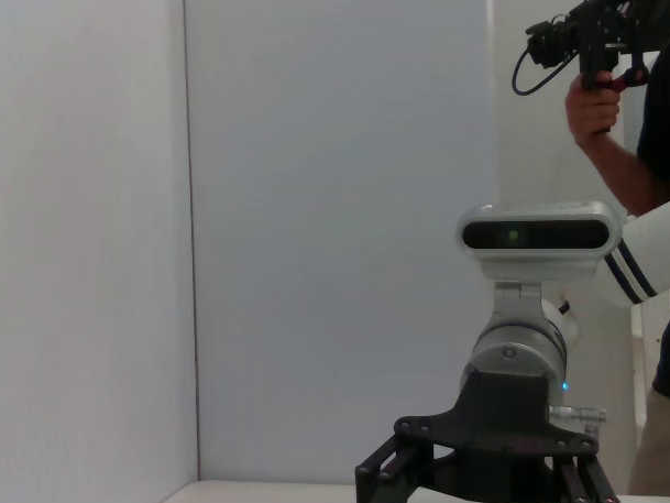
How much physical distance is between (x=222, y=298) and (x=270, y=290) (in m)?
0.06

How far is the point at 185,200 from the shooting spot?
78.9 cm

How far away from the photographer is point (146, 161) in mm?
716

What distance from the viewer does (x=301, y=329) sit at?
2.545 feet

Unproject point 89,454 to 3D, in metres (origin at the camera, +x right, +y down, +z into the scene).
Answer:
(-0.223, 0.184, 0.615)

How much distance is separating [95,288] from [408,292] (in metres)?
0.33

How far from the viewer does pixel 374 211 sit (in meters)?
0.76

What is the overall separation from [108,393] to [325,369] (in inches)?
9.51

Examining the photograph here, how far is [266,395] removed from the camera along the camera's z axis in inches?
30.89

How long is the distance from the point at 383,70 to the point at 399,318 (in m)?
0.28

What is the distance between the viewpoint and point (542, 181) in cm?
142.2

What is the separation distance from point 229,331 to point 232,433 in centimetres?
11.9

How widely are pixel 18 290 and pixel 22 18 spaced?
0.726 ft

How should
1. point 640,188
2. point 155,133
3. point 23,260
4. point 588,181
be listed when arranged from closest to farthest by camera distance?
point 23,260, point 155,133, point 640,188, point 588,181

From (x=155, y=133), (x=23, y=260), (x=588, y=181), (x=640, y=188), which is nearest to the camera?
(x=23, y=260)

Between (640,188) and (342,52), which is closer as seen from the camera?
(342,52)

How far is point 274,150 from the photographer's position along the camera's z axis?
0.78 meters

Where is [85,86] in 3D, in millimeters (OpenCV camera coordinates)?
(-230, -153, 624)

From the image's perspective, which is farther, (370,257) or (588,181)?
(588,181)

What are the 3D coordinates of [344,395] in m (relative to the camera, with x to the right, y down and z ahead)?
(0.011, 0.165, 0.768)

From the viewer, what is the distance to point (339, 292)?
76.8cm

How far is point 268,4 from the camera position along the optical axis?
77.6 cm

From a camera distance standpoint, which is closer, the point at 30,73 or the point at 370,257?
the point at 30,73
